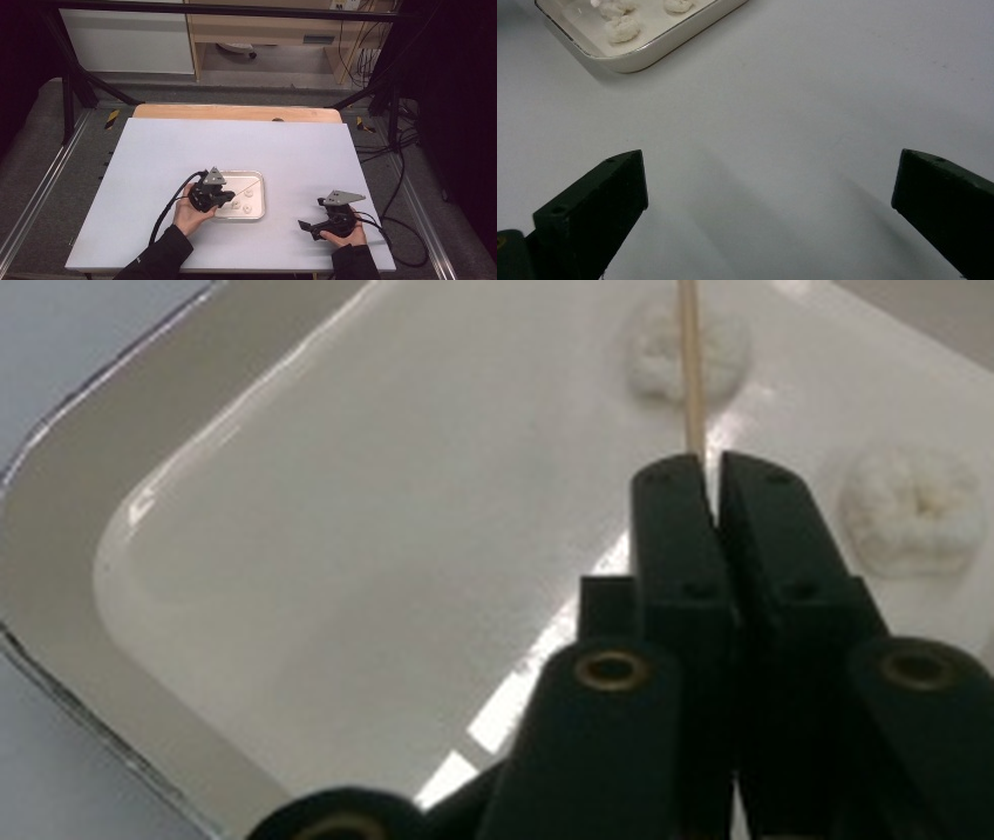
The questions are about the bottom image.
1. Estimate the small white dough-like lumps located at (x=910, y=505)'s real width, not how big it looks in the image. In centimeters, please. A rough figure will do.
Looks like 2 cm.
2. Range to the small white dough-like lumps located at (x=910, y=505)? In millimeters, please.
Roughly 146 mm.
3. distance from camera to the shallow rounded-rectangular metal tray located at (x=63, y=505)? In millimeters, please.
About 136 mm from the camera.
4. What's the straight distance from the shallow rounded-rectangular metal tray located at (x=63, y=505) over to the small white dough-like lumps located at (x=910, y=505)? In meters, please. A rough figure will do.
My estimate is 0.13 m.
